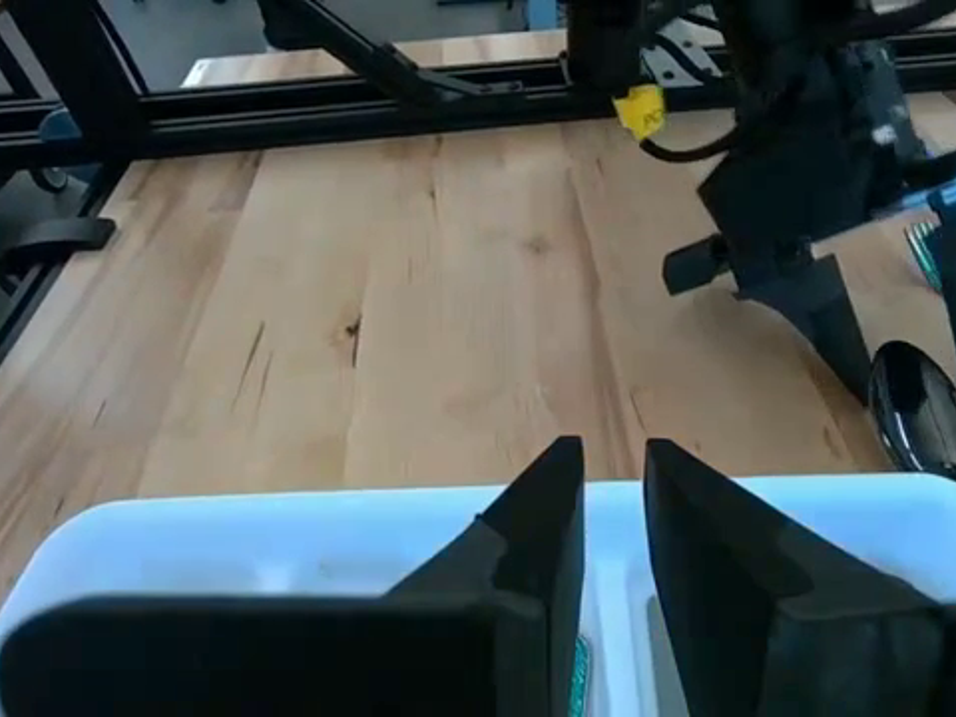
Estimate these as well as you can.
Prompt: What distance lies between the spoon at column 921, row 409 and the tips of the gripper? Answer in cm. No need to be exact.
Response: My estimate: 21cm.

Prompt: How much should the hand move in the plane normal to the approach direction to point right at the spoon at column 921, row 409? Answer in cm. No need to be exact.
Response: It's 14cm to the right and 6cm down.

